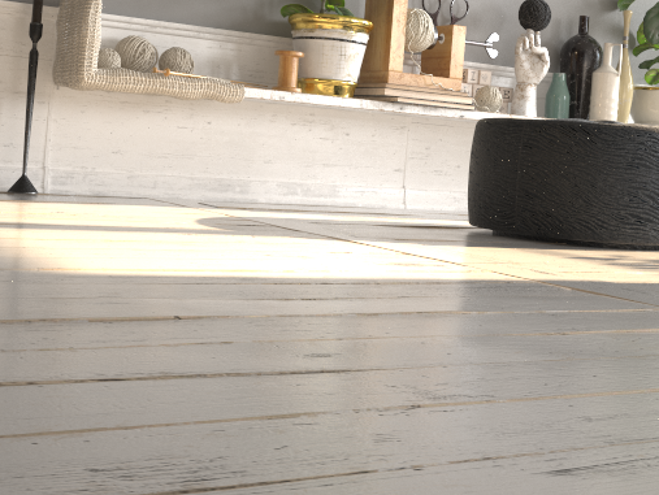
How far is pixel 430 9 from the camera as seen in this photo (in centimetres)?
442

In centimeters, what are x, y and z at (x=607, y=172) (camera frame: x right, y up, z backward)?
(74, 20, -301)

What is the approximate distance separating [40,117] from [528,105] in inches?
72.6

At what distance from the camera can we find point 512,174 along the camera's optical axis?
10.3ft

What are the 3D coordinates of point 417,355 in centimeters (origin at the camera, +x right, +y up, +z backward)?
(10, -12, -127)

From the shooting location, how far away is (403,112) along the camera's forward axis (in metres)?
4.06

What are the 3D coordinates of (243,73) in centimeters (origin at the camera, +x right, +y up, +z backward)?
(-30, 62, -407)

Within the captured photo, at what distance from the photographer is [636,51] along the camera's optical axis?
485 centimetres

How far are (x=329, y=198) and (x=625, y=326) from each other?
2732mm

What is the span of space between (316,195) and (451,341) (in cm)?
290

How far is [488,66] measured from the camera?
4551 mm

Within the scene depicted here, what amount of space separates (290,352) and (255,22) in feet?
9.78

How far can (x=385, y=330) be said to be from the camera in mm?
1429

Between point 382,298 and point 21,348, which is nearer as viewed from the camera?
point 21,348

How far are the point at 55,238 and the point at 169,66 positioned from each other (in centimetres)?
157

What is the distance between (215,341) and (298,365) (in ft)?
0.47

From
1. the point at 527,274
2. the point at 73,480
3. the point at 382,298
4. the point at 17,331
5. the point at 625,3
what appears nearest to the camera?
the point at 73,480

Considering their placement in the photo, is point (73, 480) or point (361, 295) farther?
point (361, 295)

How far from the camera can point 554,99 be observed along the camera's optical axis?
179 inches

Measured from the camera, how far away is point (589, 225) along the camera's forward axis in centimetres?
303

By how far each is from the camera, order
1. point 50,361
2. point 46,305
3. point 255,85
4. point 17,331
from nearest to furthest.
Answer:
point 50,361 → point 17,331 → point 46,305 → point 255,85

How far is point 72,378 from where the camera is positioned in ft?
3.43

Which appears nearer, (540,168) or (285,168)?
(540,168)
